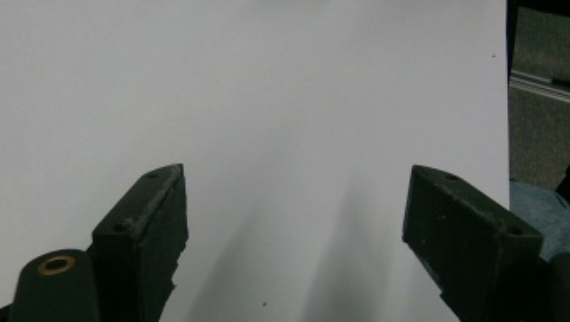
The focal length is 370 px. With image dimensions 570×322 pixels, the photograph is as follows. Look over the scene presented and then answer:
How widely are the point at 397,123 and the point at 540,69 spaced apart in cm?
141.7

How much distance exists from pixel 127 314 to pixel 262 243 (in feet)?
0.226

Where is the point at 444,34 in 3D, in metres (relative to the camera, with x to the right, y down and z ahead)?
(0.093, -0.074, 0.219)

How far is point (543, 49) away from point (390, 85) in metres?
1.508

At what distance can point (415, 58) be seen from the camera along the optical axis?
0.204 meters

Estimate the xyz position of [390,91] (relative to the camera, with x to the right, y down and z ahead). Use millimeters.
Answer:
(52, -34, 186)

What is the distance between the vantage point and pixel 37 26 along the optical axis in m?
0.196

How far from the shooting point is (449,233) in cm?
8.1

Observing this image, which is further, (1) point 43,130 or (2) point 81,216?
(1) point 43,130

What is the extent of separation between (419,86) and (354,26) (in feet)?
0.186

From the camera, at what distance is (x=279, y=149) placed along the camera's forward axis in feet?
0.522

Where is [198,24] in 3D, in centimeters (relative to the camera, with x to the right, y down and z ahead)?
(-5.0, -7.8, 20.7)

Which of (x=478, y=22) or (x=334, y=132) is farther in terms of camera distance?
(x=478, y=22)

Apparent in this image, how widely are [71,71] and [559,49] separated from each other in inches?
65.23

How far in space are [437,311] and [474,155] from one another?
0.243ft

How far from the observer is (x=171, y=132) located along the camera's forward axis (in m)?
0.160

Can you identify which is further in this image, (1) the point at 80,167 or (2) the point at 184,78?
(2) the point at 184,78

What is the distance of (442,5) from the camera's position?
23.7 centimetres

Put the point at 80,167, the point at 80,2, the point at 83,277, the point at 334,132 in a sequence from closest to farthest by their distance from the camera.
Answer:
the point at 83,277, the point at 80,167, the point at 334,132, the point at 80,2

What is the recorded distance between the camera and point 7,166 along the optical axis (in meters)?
0.142

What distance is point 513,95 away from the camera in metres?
1.205

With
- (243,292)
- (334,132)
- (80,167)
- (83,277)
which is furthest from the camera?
(334,132)

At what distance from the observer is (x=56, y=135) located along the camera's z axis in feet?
0.504
